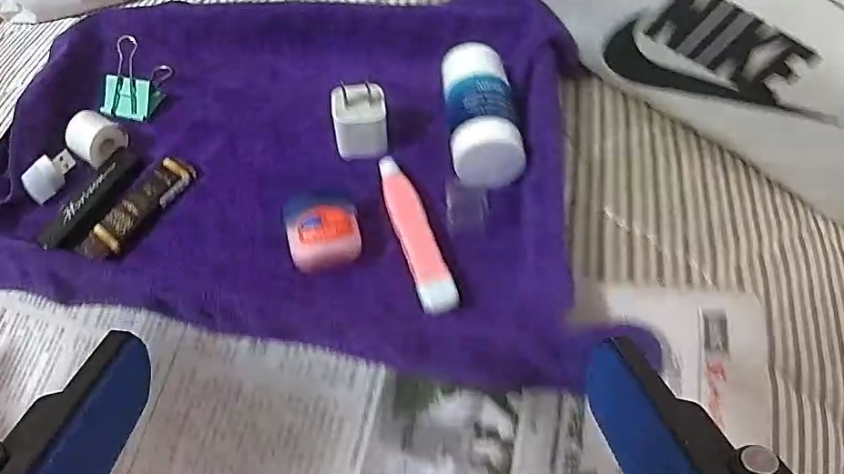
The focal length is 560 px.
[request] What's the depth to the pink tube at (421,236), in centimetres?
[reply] 25.8cm
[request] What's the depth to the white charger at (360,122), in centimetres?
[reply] 28.9cm
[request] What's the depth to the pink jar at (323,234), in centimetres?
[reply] 25.3cm
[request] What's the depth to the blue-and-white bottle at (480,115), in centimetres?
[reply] 27.3cm
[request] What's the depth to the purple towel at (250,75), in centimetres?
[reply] 36.0cm
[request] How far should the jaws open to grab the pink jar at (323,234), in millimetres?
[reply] 32mm
